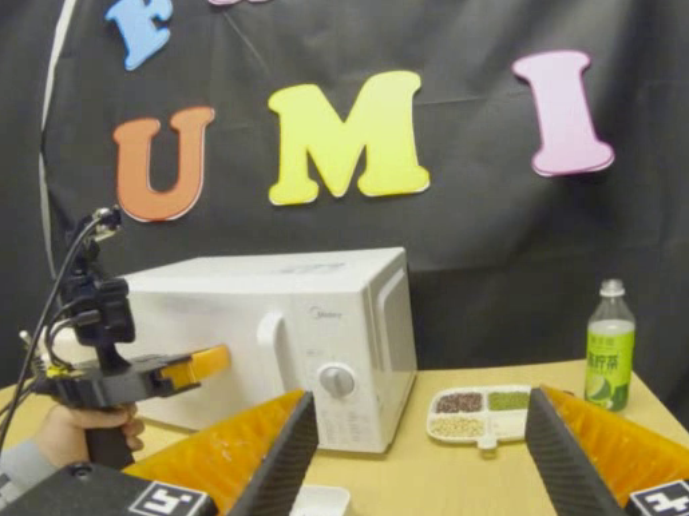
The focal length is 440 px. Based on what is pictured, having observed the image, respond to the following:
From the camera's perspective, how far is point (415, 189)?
802 mm

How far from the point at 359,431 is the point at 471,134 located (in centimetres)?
61.5

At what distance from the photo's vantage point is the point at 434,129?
77.6cm

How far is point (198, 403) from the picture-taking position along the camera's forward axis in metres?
0.53

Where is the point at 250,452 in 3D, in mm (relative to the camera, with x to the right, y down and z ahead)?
(-29, 63, 110)

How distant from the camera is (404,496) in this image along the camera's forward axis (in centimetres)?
38.3

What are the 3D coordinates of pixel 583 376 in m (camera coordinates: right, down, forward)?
(0.369, 0.222, 0.579)

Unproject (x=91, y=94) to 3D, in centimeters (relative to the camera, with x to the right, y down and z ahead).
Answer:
(-71.8, -48.1, 94.8)

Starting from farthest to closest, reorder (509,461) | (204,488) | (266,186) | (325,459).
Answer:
(266,186) > (325,459) > (509,461) > (204,488)

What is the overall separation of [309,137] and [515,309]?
574 millimetres

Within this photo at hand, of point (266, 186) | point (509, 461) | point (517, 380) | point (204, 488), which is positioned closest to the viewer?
point (204, 488)

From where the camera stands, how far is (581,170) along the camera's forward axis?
681mm

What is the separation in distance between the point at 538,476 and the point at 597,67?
31.12 inches

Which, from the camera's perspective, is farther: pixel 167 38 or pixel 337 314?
pixel 167 38

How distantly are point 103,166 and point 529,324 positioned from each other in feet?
3.58

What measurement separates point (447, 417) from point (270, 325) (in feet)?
0.93

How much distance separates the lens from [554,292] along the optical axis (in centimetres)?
72.4

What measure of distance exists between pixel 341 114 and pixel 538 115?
15.64 inches

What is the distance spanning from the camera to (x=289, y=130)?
0.88 metres

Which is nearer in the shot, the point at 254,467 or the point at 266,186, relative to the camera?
the point at 254,467

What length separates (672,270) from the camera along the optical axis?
632 millimetres

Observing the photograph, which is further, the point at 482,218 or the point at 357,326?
the point at 482,218

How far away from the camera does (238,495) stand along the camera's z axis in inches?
3.46
